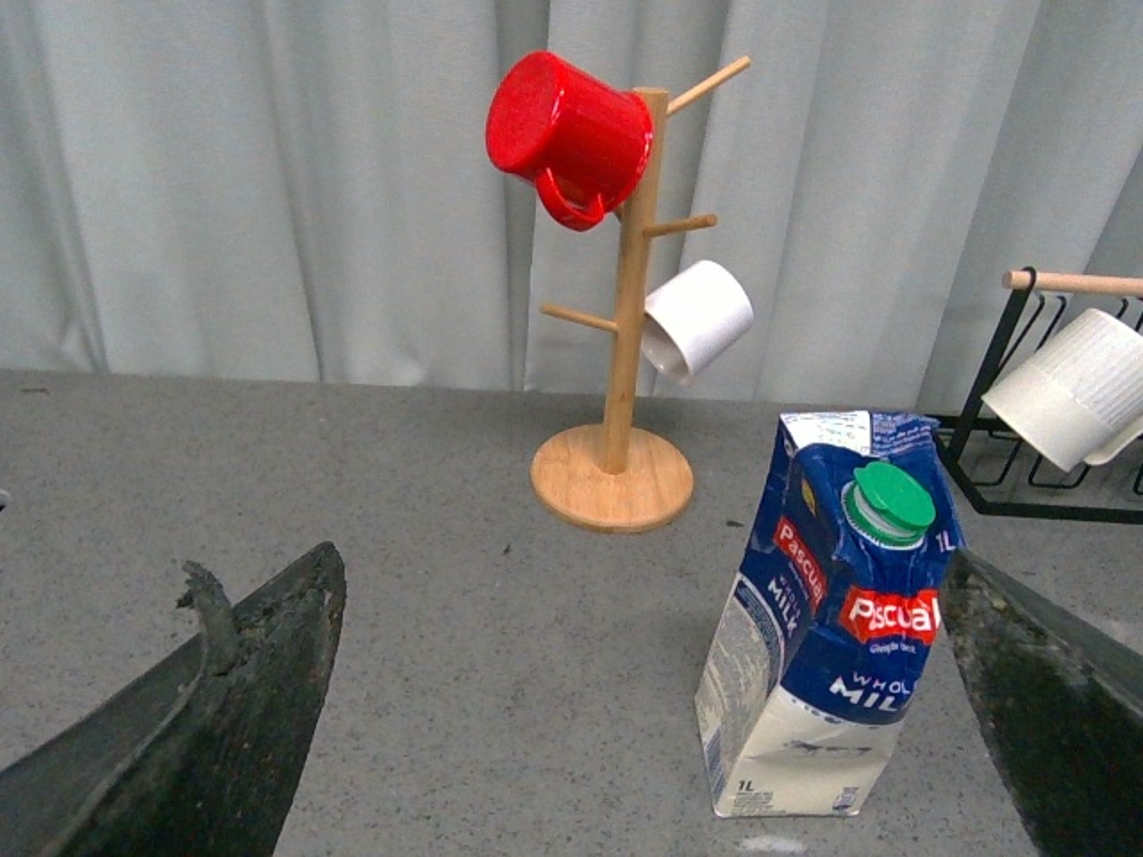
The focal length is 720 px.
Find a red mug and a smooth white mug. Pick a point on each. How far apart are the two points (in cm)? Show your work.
Red mug: pixel (567, 131), depth ≈ 37.1 cm
Smooth white mug: pixel (700, 318), depth ≈ 49.6 cm
Offset in the image plane ≈ 12.0 cm
Depth offset = 49.6 - 37.1 = 12.5 cm
Straight-line distance = √(offset in the image plane² + depth offset²) = √(12.0² + 12.5²) = 17.3 cm
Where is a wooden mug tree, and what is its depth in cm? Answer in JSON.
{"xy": [615, 357], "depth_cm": 51.4}
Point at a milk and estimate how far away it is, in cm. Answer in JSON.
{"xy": [833, 641], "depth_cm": 26.6}
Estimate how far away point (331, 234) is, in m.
0.619
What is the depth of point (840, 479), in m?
0.268
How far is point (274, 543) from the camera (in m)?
0.499
